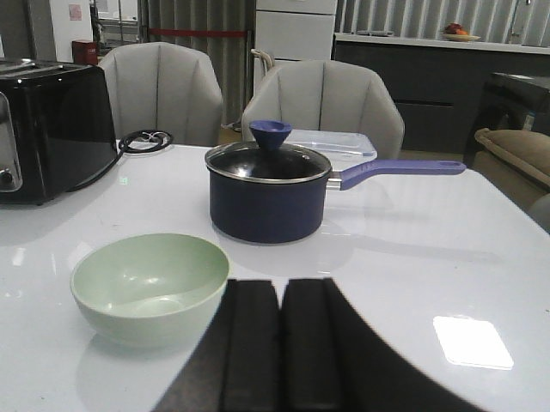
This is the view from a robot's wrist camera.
In this image, the depth of the green bowl at (150,287) is roughly 45cm.
Between the surface at (376,93) and the surface at (462,335), the one closer to the camera is the surface at (462,335).
Relative to the camera, the surface at (181,229) is deeper than the surface at (215,330) by 48cm.
From the viewpoint of this photo, the surface at (381,243) is 56cm away.
From the lens, the surface at (126,379) is about 34cm away.
From the lens, the surface at (284,221) is about 53cm away.
Measured point to point, the surface at (215,330) and the green bowl at (150,287) are 39cm apart.
Taking depth into account, the surface at (126,379) and the surface at (376,93) are 116cm apart.
